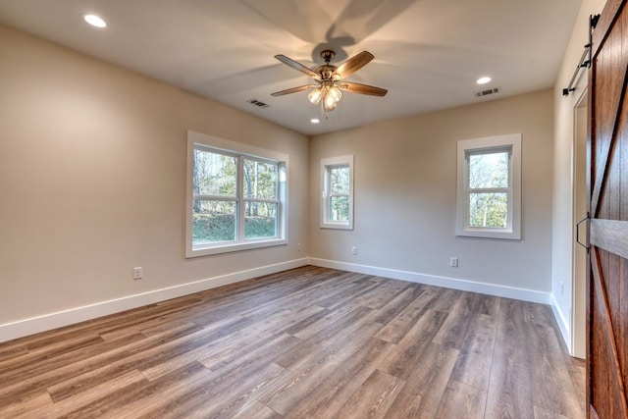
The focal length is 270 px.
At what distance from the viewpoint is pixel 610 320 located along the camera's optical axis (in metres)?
1.09

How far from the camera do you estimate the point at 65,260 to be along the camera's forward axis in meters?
2.59

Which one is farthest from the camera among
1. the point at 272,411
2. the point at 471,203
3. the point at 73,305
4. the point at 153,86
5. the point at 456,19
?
the point at 471,203

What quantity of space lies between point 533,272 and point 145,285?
4718 mm

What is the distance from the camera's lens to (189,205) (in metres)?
3.56

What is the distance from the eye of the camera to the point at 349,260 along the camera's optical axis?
5.02 m

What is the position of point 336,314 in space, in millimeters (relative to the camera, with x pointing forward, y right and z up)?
(2975, 242, -1150)

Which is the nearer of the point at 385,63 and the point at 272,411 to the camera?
the point at 272,411

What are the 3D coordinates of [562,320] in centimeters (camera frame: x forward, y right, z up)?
(257, 235, -105)

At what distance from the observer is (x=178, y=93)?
343 centimetres

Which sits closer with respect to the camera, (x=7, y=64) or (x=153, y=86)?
(x=7, y=64)

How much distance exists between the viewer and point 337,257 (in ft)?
17.0

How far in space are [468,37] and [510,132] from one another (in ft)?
5.89

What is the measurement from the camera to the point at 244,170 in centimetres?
443

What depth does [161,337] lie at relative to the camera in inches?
94.3

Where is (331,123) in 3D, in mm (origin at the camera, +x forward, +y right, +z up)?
(4734, 299, 1505)

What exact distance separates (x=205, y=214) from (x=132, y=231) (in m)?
0.98

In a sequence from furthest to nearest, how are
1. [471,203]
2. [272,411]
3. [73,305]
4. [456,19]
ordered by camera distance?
[471,203]
[73,305]
[456,19]
[272,411]

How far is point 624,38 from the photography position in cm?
99

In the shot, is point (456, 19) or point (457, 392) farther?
point (456, 19)

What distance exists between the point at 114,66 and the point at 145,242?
6.34 ft

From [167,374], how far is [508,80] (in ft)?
14.3

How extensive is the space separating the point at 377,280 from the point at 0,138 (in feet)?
14.9
